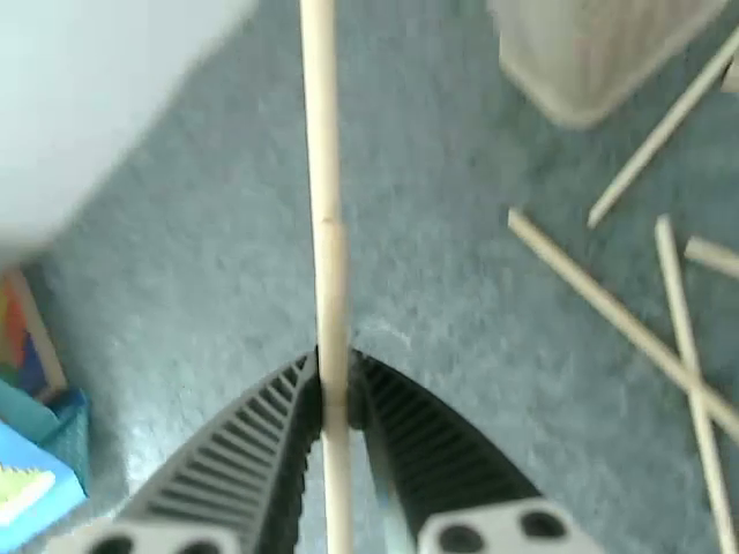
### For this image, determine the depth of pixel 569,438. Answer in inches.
Roughly 11 inches from the viewpoint.

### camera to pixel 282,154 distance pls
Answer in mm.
Roughly 348 millimetres from the viewpoint.

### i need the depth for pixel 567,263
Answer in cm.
It's 27 centimetres away.

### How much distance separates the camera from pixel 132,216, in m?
Somewhere near 0.40 metres.

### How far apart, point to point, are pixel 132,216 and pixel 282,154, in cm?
14 centimetres or so.

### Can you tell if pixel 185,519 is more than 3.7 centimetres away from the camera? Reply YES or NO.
YES

